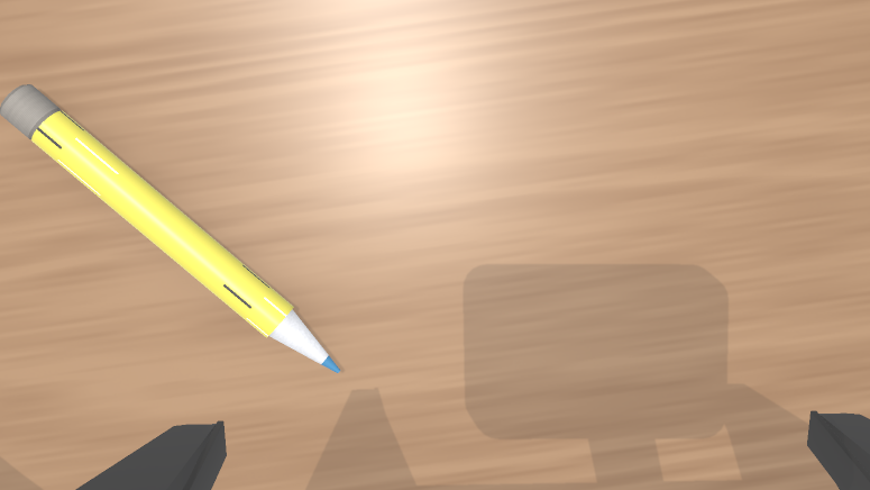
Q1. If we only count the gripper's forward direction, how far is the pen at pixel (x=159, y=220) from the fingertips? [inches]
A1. About 4.2 inches along the axis.

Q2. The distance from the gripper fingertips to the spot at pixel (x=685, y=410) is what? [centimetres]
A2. The fingertips are 13.3 centimetres from the spot at pixel (x=685, y=410).

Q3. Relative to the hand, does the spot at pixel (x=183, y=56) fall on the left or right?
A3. left

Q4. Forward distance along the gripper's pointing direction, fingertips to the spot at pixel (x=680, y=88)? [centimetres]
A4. About 11.9 centimetres along the axis.

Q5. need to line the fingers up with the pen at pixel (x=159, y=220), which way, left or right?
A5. The answer is left.

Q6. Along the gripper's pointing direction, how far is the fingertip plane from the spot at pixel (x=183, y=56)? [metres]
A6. About 0.122 metres along the axis.

